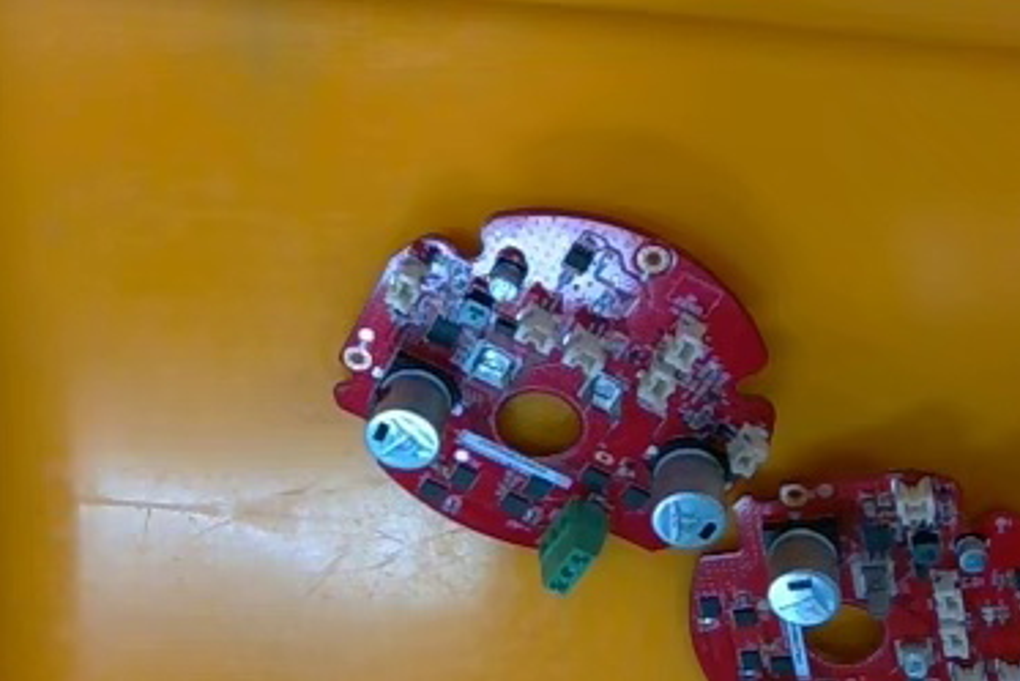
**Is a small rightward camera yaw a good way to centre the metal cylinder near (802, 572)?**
Yes

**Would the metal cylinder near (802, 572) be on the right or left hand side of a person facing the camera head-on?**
Left

